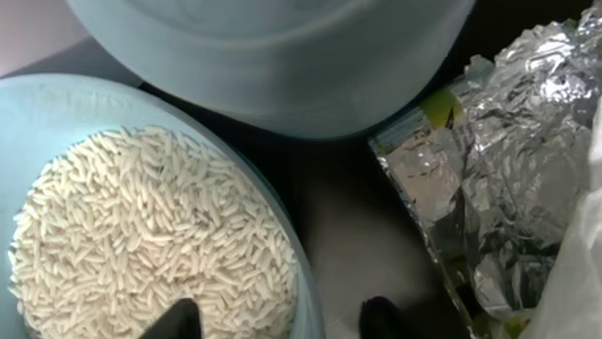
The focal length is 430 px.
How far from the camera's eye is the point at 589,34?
9.1 cm

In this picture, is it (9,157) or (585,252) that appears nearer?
(585,252)

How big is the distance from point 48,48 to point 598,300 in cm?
12.4

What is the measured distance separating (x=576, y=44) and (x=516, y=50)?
0.01 metres

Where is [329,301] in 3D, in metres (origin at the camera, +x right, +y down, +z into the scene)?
(0.009, 0.042, 0.137)

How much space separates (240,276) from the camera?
133 millimetres

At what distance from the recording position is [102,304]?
0.444 ft

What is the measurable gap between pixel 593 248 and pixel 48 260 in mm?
150

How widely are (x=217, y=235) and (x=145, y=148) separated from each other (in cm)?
3.6

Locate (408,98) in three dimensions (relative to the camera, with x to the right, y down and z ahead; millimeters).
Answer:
(27, -18, 108)

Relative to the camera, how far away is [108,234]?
0.13 m

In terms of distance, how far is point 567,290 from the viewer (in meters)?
0.09

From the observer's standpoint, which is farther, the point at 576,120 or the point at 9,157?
the point at 9,157

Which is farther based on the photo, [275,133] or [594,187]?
[275,133]

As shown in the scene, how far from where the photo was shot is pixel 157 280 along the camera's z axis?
133 mm

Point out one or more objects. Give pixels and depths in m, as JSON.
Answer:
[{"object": "light-blue cup", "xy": [267, 21], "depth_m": 0.046}, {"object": "crumpled wrapper", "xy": [516, 181], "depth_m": 0.104}]

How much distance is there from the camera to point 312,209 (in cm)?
13.3

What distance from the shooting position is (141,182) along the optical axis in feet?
0.44
